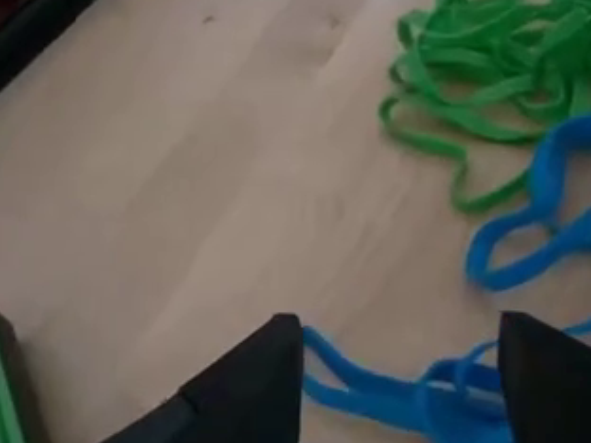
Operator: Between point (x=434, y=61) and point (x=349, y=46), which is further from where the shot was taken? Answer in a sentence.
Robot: Point (x=349, y=46) is the more distant one.
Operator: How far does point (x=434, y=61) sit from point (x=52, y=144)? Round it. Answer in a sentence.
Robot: I'd say 7 inches.
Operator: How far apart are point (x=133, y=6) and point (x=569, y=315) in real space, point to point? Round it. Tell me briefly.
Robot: About 11 inches apart.
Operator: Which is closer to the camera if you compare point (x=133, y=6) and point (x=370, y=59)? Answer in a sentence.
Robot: Point (x=370, y=59) is in front.
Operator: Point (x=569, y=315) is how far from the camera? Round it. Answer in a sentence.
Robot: It's roughly 6 inches from the lens.
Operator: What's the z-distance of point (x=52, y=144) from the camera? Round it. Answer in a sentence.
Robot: I'd estimate 11 inches.
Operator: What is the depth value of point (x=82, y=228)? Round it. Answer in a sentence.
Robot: It's 9 inches away.
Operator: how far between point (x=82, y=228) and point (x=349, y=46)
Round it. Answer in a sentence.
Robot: My estimate is 5 inches.
